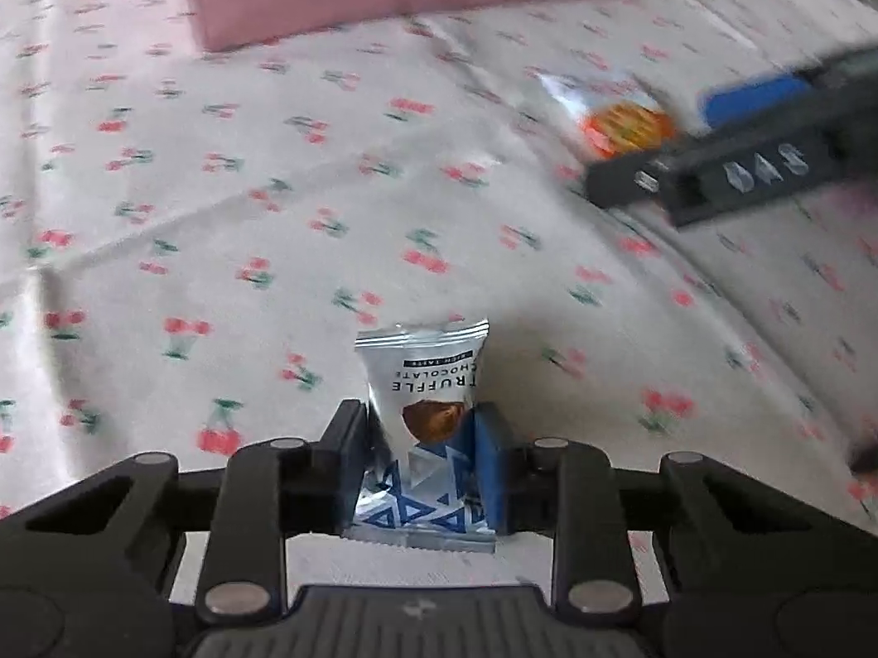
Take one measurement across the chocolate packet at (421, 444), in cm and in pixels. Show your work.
True size ≈ 5.0 cm
Endpoints: (421, 325), (421, 546)
Apparent size = 546 − 325 = 221 px
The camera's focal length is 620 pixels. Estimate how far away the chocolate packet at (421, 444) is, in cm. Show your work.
Depth = focal length × true size ÷ apparent size = 620 × 5.0 ÷ 221 = 14.0 cm
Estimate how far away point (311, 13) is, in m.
0.267
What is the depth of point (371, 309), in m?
0.183
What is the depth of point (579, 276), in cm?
19.3
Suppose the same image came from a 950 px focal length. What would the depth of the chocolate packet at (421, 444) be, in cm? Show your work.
Depth = focal length × true size ÷ apparent size = 950 × 5.0 ÷ 221 = 21.5 cm
